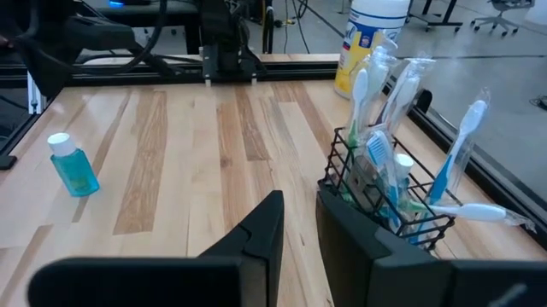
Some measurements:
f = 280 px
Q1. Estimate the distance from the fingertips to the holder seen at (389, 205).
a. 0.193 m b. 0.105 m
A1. a.

